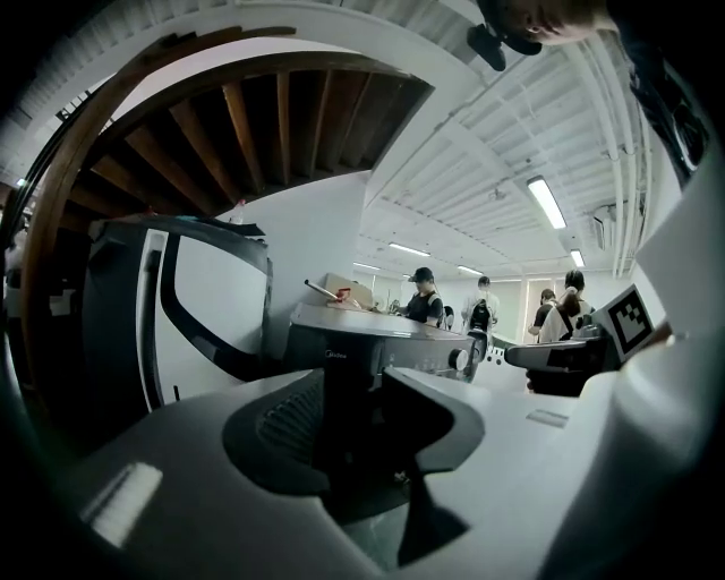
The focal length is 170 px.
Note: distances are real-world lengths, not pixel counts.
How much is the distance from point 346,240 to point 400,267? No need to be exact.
About 4.27m.
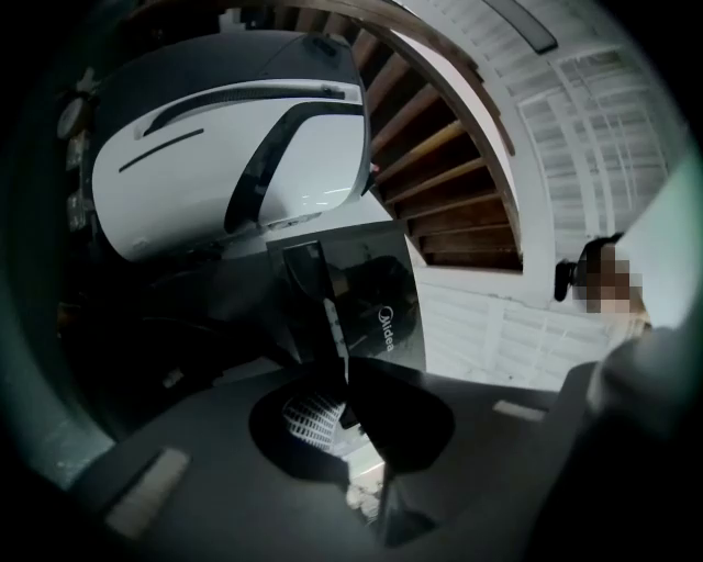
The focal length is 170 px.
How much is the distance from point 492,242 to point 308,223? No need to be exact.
About 1.88m.
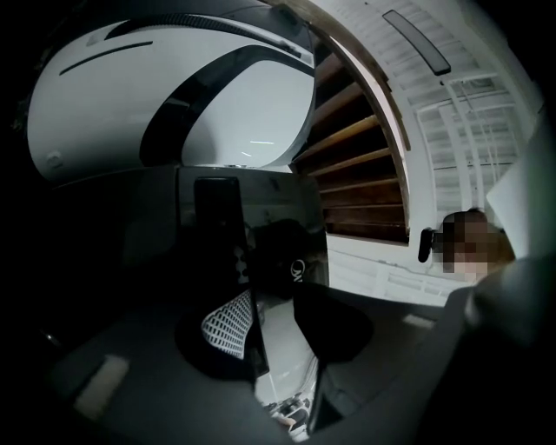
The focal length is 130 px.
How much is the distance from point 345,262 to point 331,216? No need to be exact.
About 0.89m.
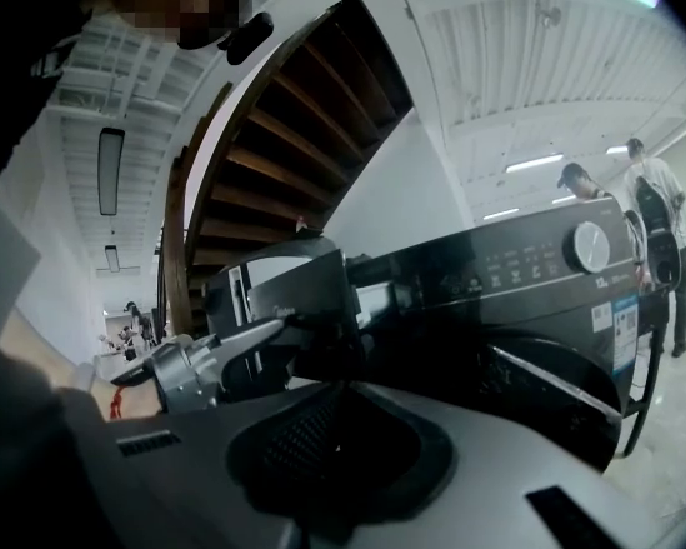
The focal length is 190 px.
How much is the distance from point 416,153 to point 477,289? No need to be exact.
About 2.07m.
